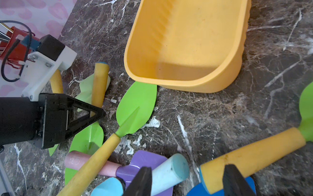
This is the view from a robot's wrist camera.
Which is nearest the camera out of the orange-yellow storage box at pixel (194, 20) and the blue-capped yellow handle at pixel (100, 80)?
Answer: orange-yellow storage box
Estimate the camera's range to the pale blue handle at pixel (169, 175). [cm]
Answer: 17.6
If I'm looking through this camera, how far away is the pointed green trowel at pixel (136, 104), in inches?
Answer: 11.0
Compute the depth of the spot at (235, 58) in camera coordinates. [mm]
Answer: 143
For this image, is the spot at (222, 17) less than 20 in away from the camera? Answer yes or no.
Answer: yes
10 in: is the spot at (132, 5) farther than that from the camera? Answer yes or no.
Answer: yes
